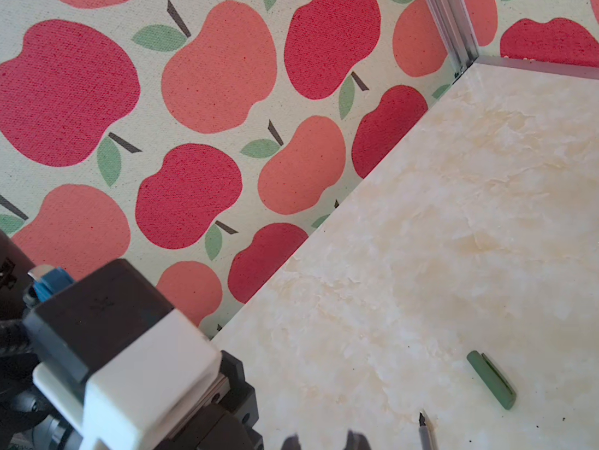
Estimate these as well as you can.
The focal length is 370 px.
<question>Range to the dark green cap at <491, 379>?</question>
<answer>13.0 in</answer>
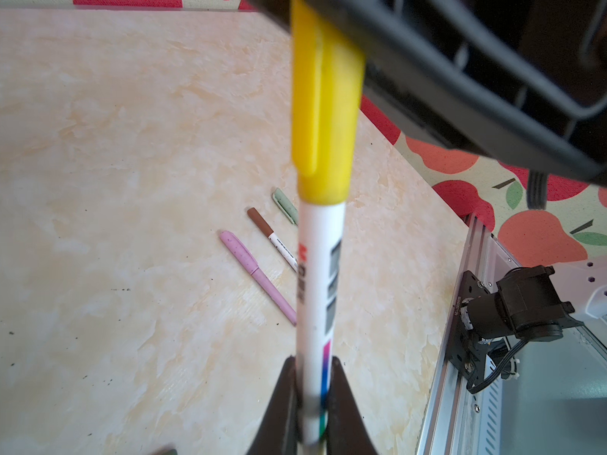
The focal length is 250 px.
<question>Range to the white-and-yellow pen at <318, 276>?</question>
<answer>2.4 in</answer>
